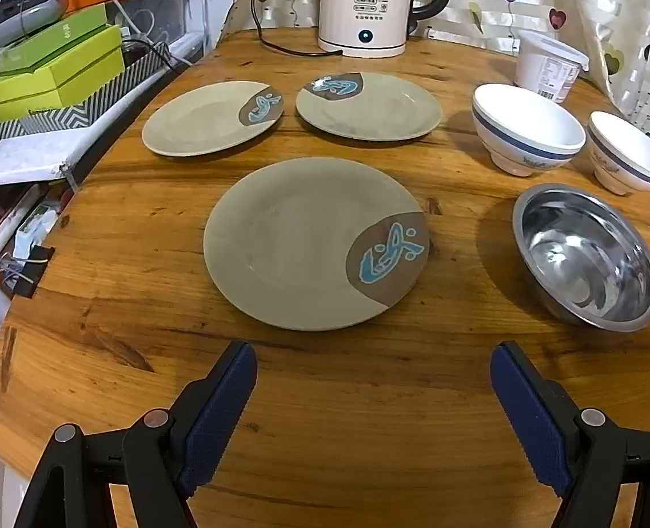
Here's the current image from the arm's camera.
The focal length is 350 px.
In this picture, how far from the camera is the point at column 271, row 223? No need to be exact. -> Around 24 centimeters.
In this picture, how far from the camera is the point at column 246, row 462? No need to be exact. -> Around 16 centimeters.
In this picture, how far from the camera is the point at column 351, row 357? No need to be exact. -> Around 19 centimeters.
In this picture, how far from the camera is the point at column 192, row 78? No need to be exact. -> Around 43 centimeters.
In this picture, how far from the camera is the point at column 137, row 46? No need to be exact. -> Around 44 centimeters.
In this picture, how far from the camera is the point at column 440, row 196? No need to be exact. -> Around 27 centimeters.
